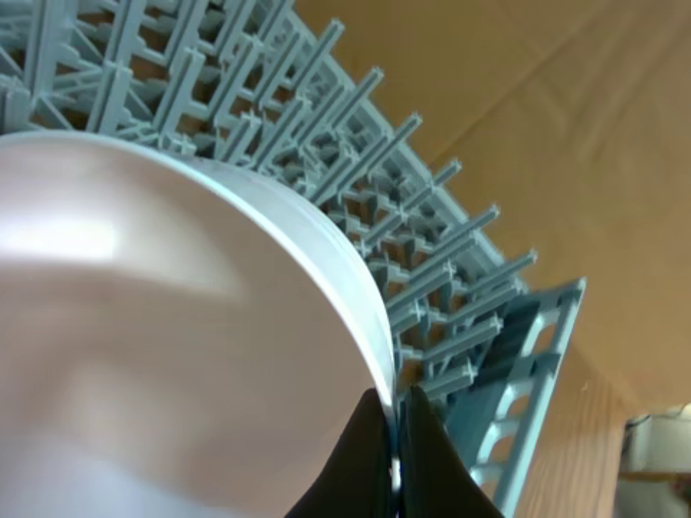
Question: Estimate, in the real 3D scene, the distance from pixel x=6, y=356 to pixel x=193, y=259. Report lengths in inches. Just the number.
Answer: 2.2

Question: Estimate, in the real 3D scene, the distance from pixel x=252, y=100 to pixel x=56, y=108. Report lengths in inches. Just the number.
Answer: 5.6

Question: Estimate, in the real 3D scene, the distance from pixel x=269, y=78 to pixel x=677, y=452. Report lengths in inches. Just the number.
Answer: 94.5

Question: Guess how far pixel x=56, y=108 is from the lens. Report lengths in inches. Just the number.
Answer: 11.6

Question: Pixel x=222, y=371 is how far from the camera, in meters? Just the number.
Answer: 0.143

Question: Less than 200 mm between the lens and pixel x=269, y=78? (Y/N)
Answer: N.

